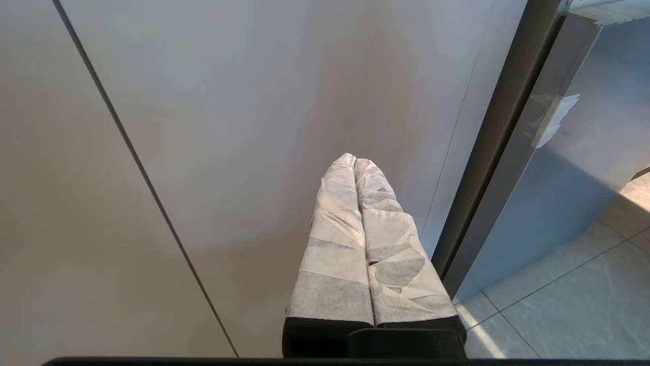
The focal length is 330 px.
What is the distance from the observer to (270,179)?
438 millimetres

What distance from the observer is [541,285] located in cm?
101.8

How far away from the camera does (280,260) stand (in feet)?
1.856

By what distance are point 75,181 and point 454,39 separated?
0.468m

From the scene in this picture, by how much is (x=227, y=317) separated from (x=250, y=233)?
0.222 meters

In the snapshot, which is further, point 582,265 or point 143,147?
point 582,265

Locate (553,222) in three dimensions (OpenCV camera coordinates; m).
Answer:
(0.601, 0.096, 0.864)

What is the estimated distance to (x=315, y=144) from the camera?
43.6 centimetres

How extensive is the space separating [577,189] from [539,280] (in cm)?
39.5

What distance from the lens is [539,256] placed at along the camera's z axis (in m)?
1.048

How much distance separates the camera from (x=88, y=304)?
1.416 feet

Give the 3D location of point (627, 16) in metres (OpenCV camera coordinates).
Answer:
(0.402, -0.226, 0.440)

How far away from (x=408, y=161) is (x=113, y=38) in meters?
0.429

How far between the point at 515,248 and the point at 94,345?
3.024 ft

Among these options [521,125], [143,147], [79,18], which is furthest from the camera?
[521,125]

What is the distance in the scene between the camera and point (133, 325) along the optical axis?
50.2cm

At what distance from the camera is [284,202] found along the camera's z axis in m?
0.478

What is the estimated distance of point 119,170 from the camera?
0.335 metres

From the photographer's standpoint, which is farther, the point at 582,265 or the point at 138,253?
the point at 582,265

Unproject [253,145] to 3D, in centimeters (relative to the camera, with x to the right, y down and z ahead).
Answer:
(-8.4, -4.9, 39.2)

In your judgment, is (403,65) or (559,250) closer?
(403,65)

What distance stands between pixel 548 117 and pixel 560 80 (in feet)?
0.186

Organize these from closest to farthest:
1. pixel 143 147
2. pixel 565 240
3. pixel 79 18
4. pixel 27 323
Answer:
pixel 79 18 < pixel 143 147 < pixel 27 323 < pixel 565 240
